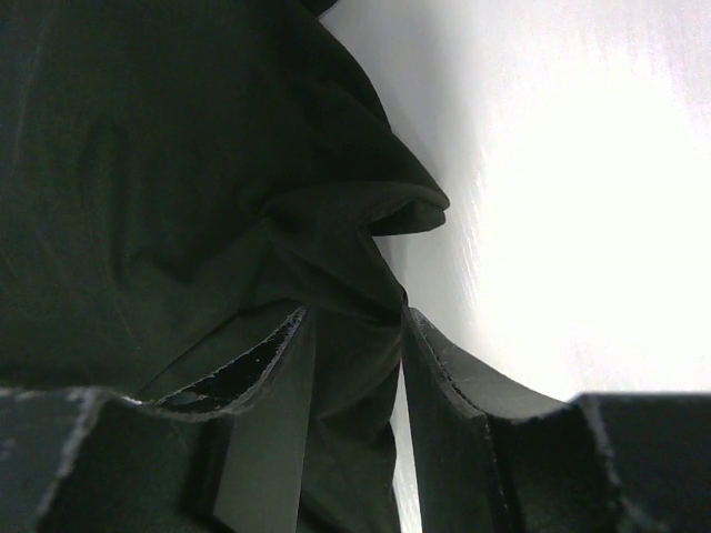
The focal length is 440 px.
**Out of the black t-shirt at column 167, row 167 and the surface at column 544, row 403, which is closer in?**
The surface at column 544, row 403 is closest.

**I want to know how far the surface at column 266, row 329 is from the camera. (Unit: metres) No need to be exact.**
Its depth is about 0.21 metres.

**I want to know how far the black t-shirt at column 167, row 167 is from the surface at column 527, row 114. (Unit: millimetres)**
153 millimetres

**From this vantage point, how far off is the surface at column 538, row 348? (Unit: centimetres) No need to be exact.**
Roughly 18 centimetres from the viewpoint.

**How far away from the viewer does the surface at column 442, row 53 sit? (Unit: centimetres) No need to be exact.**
That's 16 centimetres.

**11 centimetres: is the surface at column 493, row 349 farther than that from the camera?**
yes

